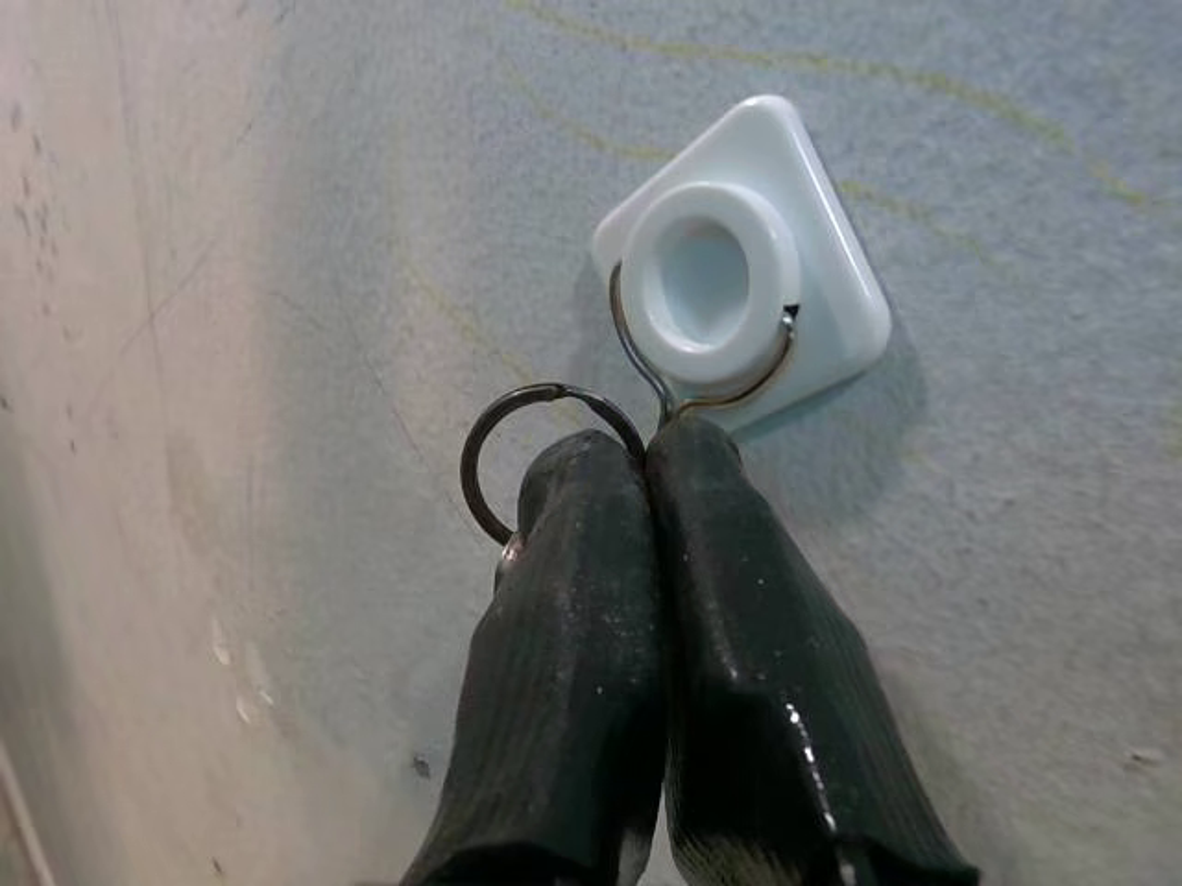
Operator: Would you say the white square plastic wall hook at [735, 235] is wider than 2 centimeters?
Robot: yes
